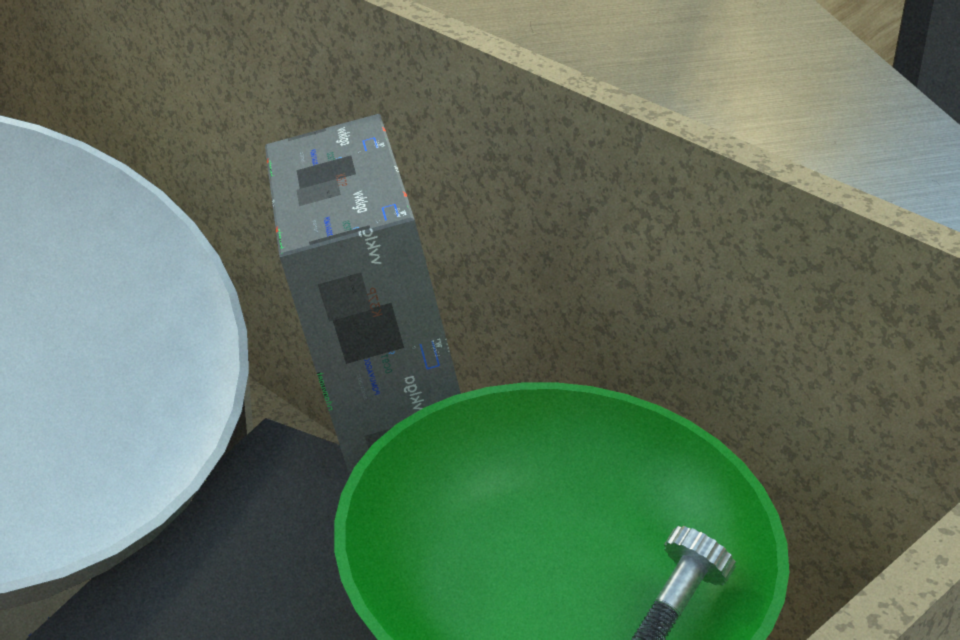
1. i need the depth for the surface at [71, 241]
Use cm.
55.5 cm.
2. The box at pixel [358, 280] — depth in cm?
44.3 cm.
3. closer one? the surface at [559, 616] / the surface at [24, 93]
The surface at [559, 616].
4. Tell me the distance from the viewpoint to the surface at [578, 121]. Use cm.
49.9 cm.
5. Say which is more distant from the camera: the surface at [511, 636] or the surface at [43, 94].
The surface at [43, 94].
6. The surface at [341, 56] — depth in cm?
57.6 cm.
